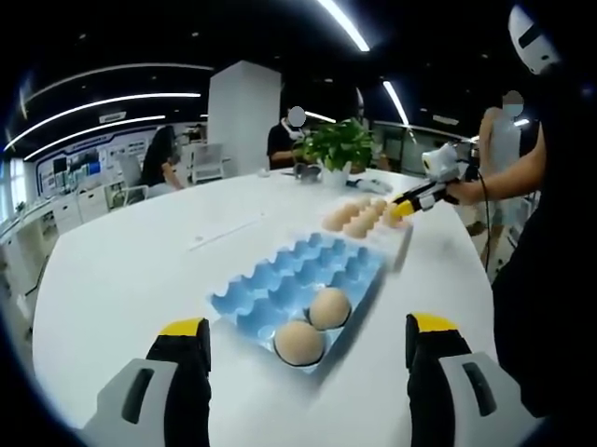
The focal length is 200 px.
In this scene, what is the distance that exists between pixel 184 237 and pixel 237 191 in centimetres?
42.5

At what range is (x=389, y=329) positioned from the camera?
0.203 meters

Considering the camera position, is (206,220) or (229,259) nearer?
(229,259)

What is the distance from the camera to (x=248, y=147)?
311.8 cm

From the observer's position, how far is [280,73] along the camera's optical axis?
3.075 metres

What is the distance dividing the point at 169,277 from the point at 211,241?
0.442 ft

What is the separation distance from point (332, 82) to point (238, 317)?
15.736 ft

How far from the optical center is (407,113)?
14.375ft

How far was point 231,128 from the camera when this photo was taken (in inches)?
116.36

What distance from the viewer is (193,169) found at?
231.9cm

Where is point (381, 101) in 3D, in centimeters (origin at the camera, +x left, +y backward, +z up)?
(-203.2, -411.4, 330.4)

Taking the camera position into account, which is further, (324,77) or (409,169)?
(409,169)

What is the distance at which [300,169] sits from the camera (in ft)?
3.382

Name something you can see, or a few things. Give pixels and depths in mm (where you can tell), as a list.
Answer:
- white tray (403, 244)
- round table (121, 279)
- blue egg tray (298, 275): 257 mm

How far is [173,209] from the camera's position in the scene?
0.564 m

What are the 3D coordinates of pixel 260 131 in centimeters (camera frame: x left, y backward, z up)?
(78.7, -322.2, 172.6)

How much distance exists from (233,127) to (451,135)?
5590 millimetres

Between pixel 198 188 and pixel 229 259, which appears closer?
pixel 229 259
